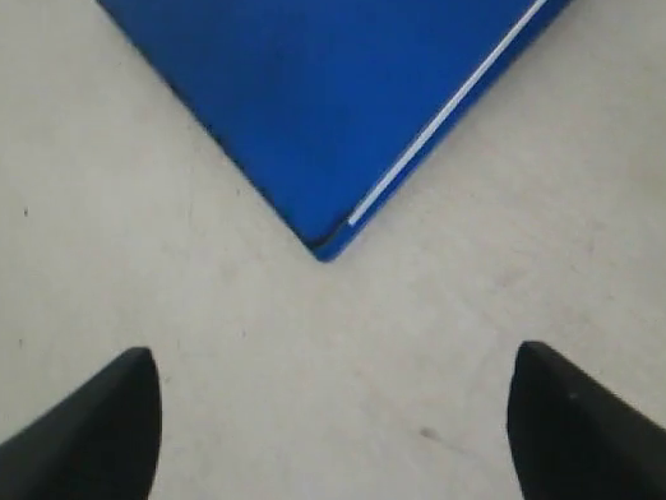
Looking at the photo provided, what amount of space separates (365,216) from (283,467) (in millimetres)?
87

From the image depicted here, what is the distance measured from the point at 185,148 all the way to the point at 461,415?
16.2 cm

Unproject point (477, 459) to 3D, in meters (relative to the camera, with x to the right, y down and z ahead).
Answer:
(0.041, 0.059, 0.183)

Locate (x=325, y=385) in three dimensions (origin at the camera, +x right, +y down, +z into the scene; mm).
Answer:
(-2, 45, 212)

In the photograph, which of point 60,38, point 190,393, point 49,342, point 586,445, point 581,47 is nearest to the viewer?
point 586,445

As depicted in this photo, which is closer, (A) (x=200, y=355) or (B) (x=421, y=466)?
(B) (x=421, y=466)

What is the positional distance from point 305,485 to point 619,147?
0.142 metres

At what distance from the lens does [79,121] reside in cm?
31.5

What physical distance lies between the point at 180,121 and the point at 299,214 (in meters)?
0.095

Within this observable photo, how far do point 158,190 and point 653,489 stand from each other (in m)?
0.237

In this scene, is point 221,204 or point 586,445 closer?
point 586,445

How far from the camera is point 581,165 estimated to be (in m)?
0.190

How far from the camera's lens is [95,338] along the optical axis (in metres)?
0.269

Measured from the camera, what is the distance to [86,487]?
0.291ft

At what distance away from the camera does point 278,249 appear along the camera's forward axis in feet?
0.773

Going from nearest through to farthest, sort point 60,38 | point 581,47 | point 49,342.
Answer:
point 581,47 → point 49,342 → point 60,38

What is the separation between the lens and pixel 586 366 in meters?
0.175

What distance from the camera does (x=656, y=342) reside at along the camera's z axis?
0.168 meters

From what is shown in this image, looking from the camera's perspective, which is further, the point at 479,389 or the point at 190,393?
the point at 190,393

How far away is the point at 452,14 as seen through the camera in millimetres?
205

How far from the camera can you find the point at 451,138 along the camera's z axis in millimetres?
213

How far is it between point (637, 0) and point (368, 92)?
88 millimetres

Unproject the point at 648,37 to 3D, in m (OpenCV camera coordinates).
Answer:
(0.096, -0.065, 0.190)
